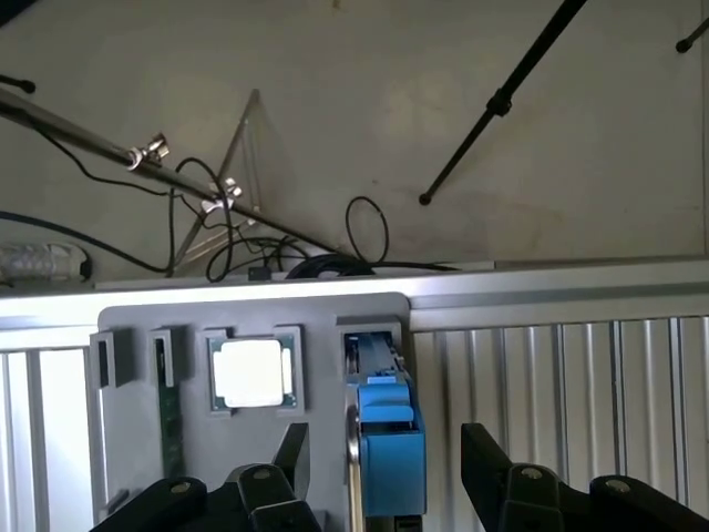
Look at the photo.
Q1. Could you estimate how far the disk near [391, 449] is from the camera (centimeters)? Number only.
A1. 13.6

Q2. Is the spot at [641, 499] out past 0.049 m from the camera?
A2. Yes.

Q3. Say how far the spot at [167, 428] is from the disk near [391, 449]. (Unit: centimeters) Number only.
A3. 19.3

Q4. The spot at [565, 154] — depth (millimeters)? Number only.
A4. 1138

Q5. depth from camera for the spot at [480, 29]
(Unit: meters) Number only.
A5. 1.140

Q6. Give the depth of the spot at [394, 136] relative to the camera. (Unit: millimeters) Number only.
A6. 1139

